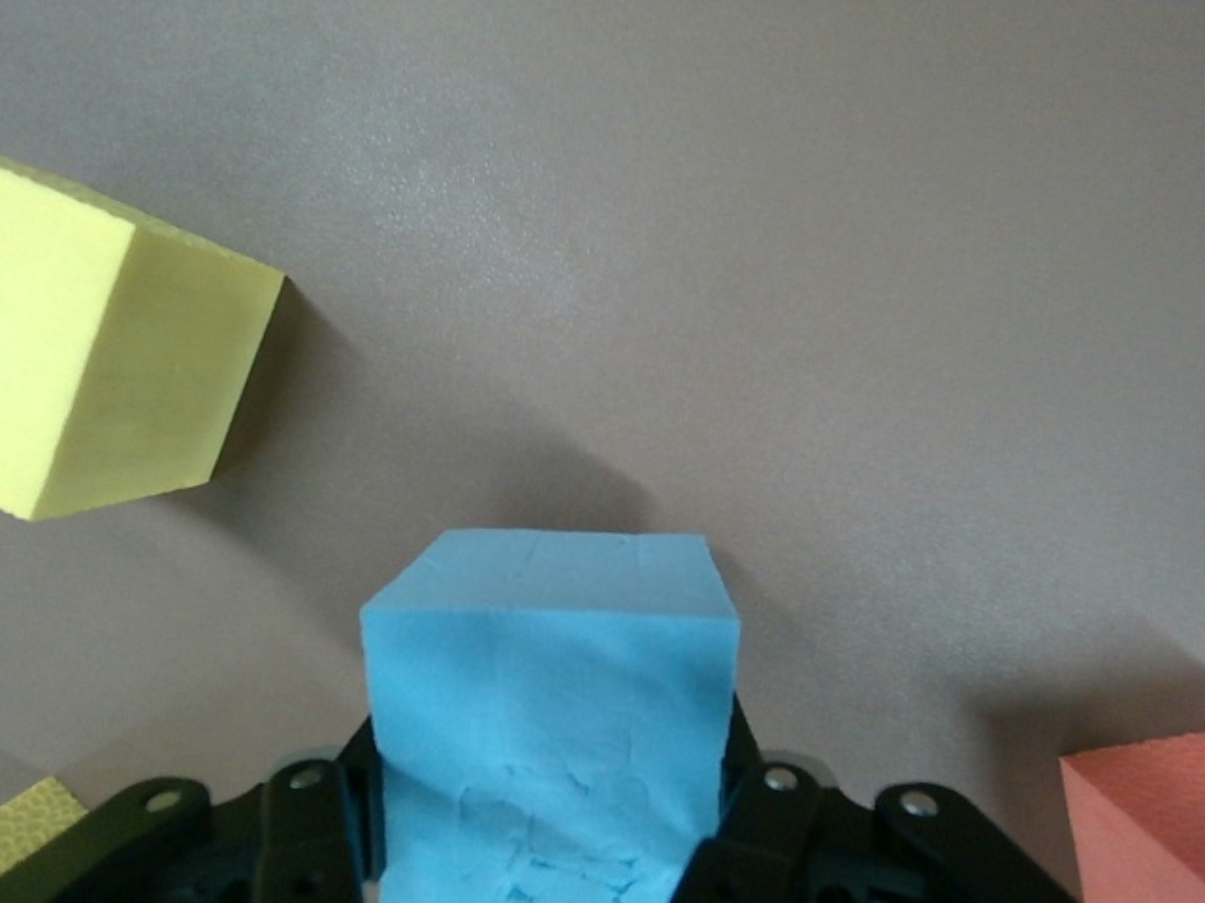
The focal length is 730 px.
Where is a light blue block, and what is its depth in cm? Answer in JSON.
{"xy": [554, 668], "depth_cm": 11.6}
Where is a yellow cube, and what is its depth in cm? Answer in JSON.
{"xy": [132, 318], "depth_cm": 14.5}
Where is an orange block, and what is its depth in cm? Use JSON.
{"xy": [1136, 798], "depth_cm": 17.9}
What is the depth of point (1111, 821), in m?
0.181
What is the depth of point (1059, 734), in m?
0.200
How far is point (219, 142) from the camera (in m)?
0.190
